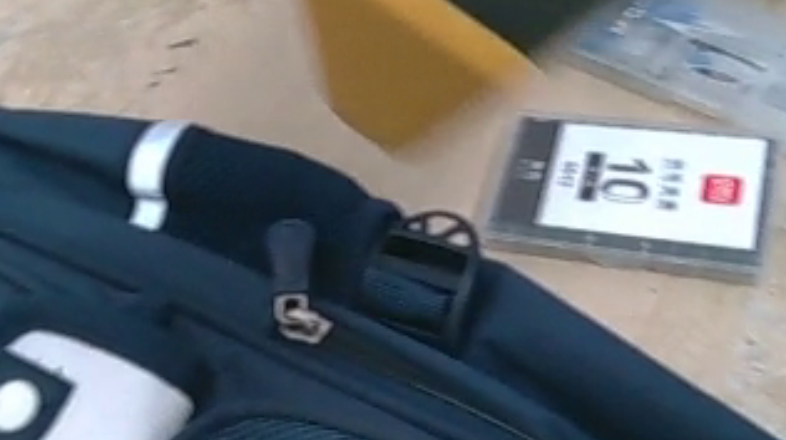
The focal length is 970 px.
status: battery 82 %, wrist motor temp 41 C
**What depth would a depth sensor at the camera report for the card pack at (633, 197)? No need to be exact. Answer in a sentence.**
The depth is 313 mm.

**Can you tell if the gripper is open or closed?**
No, the view doesn't show enough of the gripper to tell.

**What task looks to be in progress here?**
Possibly handling items around a dark bag

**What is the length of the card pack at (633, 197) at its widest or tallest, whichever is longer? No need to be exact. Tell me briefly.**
About 85 mm.

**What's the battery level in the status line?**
The battery is at 82 %.

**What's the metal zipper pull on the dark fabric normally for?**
Opening and closing a zipper

